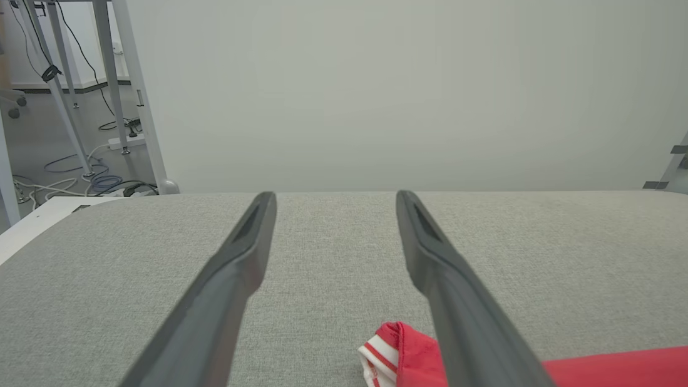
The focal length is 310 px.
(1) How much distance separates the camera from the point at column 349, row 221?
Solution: 392 millimeters
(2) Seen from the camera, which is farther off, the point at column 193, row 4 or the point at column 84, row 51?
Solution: the point at column 84, row 51
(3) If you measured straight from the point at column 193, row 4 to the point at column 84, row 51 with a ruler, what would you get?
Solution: 2583 millimeters
